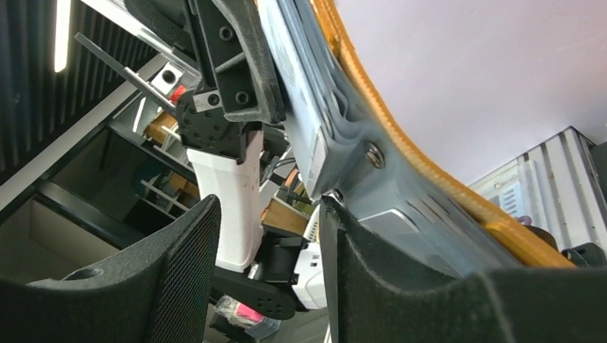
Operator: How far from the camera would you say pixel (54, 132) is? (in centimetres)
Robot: Looks like 376.1 cm.
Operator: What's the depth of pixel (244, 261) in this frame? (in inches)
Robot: It's roughly 16.8 in from the lens.
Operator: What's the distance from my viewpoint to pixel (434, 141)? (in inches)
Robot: That's 26.2 in.
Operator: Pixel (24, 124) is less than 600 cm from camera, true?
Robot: Yes.
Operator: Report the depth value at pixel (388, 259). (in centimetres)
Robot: Roughly 8.6 cm.
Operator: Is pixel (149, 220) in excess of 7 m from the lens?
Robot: No.
